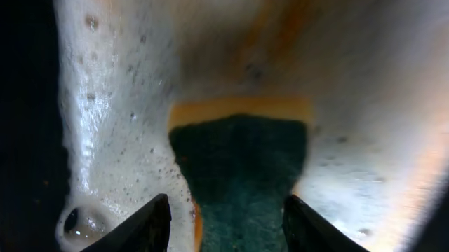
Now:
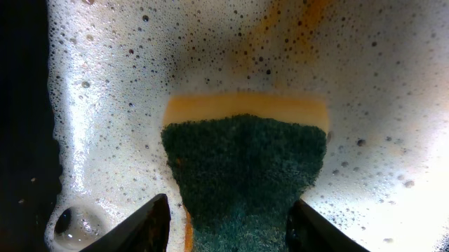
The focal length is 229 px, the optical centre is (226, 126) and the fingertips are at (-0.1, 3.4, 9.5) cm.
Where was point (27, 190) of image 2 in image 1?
[40, 192]
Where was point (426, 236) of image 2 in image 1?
[397, 227]
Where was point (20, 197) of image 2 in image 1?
[35, 197]
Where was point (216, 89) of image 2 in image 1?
[211, 96]
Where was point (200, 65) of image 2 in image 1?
[196, 76]
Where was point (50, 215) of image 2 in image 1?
[60, 214]
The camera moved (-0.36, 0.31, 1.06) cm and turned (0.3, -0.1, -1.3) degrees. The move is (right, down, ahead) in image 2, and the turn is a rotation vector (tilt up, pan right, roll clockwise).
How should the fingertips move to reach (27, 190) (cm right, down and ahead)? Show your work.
Same point in image 1: (40, 192)
Lens distortion: small
With the camera's turn undone = (40, 192) rotated by (-0.3, 0.1, 1.3) degrees = (39, 189)
Shift in x = 39 - 27 = 12 px
Pixels from centre = 39 - 226 = -187 px
Depth = (focal length · move right - pixels from centre · move ahead) / shift = (229 · (-0.36) - (-187) · 1.06) / 12 = (-82.44 - (-198.22)) / 12 = 115.78 / 12 = 9.6 cm
Right of the camera = (x - centre x) · depth / focal length = (27 - 226) · 9.6 / 229 = -8.3 cm
Down from the camera = (y - centre y) · depth / focal length = (190 - 126) · 9.6 / 229 = 2.7 cm
From the fingertips = (right, down, depth) - fingertips = (-8.3, 2.7, 9.6) - (-0.1, 3.4, 9.5) = (-8.2, -0.7, 0.1) cm
If I closed now, would that point be between the fingertips? no
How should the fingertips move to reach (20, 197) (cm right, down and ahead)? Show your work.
Same point in image 1: (35, 197)
Lens distortion: small
With the camera's turn undone = (35, 197) rotated by (-0.3, 0.1, 1.3) degrees = (34, 194)
Shift in x = 34 - 20 = 14 px
Pixels from centre = 34 - 226 = -192 px
Depth = (focal length · move right - pixels from centre · move ahead) / shift = (229 · (-0.36) - (-192) · 1.06) / 14 = (-82.44 - (-203.52)) / 14 = 121.08 / 14 = 8.6 cm
Right of the camera = (x - centre x) · depth / focal length = (20 - 226) · 8.6 / 229 = -7.7 cm
Down from the camera = (y - centre y) · depth / focal length = (197 - 126) · 8.6 / 229 = 2.7 cm
From the fingertips = (right, down, depth) - fingertips = (-7.7, 2.7, 8.6) - (-0.1, 3.4, 9.5) = (-7.6, -0.7, -0.9) cm
If I closed now, would that point be between the fingertips? no
